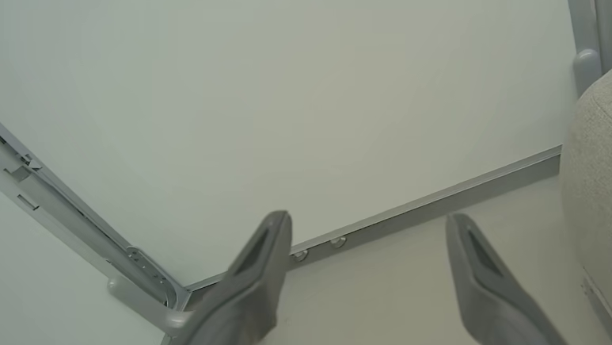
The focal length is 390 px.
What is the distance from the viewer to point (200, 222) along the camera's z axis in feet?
2.77

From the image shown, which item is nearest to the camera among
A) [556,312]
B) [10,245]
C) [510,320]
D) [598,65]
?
[510,320]

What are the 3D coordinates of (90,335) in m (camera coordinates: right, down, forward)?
(-0.377, 0.287, 0.707)

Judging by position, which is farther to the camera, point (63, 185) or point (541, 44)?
point (63, 185)

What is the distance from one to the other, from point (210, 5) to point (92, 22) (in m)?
0.19

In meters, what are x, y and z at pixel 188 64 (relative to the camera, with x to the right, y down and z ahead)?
(-0.188, -0.174, 0.661)

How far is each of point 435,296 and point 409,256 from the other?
11.8cm

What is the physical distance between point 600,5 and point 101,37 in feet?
2.52

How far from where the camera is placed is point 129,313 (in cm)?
78.8

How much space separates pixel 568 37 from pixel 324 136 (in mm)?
426

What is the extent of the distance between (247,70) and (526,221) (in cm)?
55.8

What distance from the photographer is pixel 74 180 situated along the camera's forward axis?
0.82 meters

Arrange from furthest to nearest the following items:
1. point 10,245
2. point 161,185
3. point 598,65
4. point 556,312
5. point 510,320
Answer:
point 161,185
point 10,245
point 598,65
point 556,312
point 510,320

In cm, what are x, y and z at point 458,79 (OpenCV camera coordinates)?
(25.1, -15.4, 61.9)

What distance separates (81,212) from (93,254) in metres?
0.12

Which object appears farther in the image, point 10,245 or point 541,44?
point 10,245

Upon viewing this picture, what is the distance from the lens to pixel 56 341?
65.5 centimetres

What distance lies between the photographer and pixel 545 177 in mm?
715

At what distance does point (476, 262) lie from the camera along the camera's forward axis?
0.09 metres

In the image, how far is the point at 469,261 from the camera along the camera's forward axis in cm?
8.5

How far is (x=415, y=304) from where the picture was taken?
65.5 centimetres

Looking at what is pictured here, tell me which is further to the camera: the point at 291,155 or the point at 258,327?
the point at 291,155

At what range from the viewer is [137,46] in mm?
652
